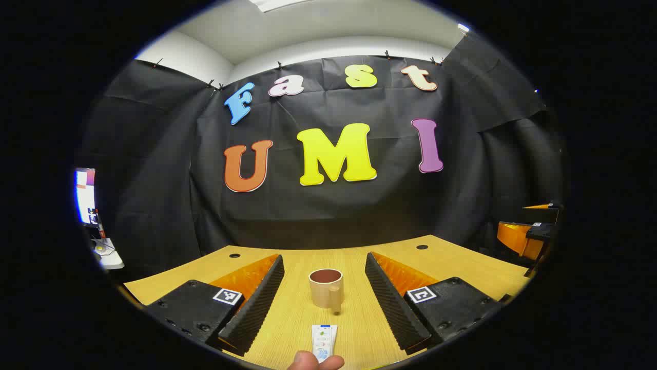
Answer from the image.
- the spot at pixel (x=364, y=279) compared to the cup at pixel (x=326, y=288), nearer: the cup at pixel (x=326, y=288)
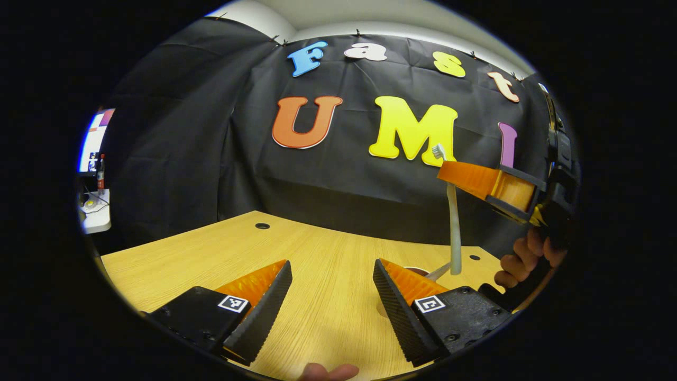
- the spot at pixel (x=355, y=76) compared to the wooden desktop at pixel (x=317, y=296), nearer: the wooden desktop at pixel (x=317, y=296)
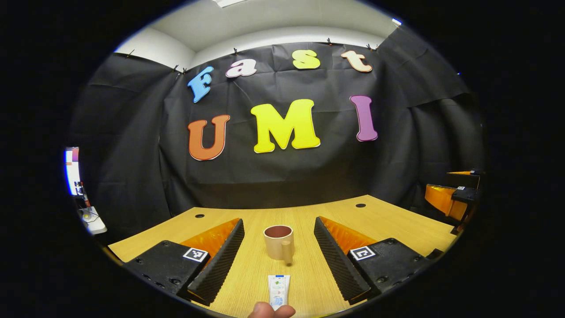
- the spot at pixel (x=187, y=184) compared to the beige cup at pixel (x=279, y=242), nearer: the beige cup at pixel (x=279, y=242)
